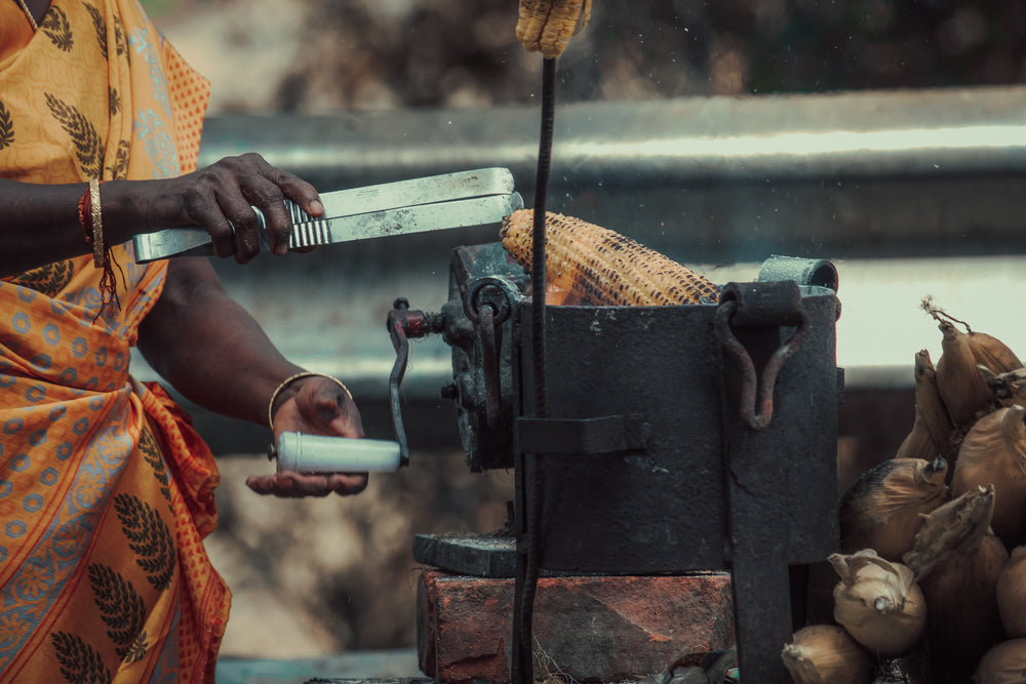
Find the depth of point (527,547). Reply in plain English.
Approximately 43 in.
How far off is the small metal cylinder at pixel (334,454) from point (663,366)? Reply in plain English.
The distance is about 11 in.
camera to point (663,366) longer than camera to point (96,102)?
No
